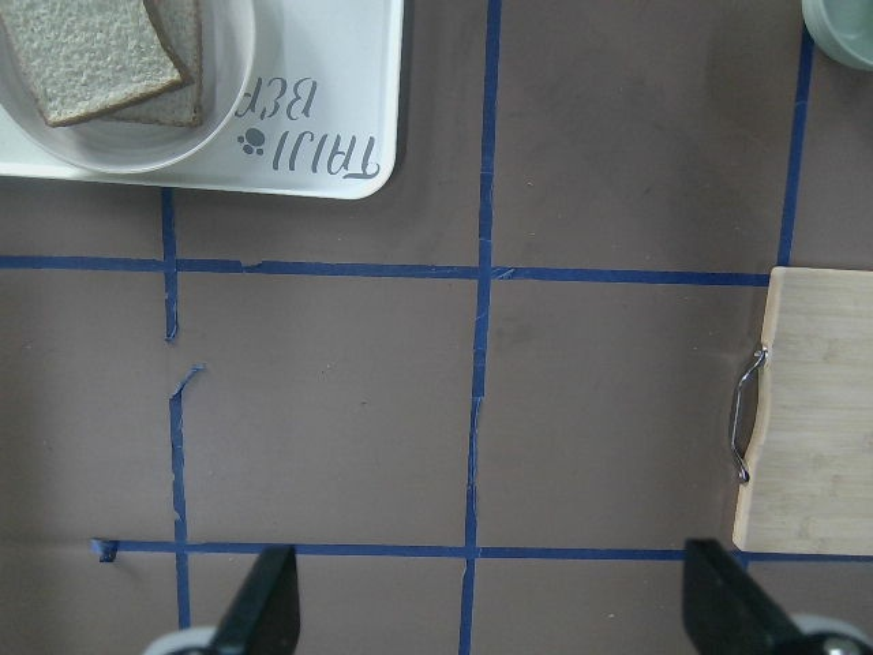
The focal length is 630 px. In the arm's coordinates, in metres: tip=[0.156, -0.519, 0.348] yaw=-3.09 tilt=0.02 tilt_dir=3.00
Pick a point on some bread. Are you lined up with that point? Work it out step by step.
Bread: pixel (92, 57)
Going straight down, the gripper lands at: (446, 350)
Gap right in the picture ≈ -0.237 m
Gap up in the picture ≈ 0.214 m
Picture right, in the arm's axes = (cos(yaw), sin(yaw)) = (cos(-3.09), sin(-3.09)) = (-0.999, -0.052)
Picture up, in the arm's axes = (-sin(yaw), cos(yaw)) = (0.052, -0.999)
Move = gap right · picture right + gap up · picture up = -0.237 · (-0.999, -0.052) + 0.214 · (0.052, -0.999) = (0.248, -0.201) m
New position = tip + move = (0.156, -0.519) + (0.248, -0.201) = (0.404, -0.720) m
Distance to move = √(0.248² + (-0.201)²) = 0.319 m
Lined up (within 0.02 m)? 0.319 ≥ 0.02, so no
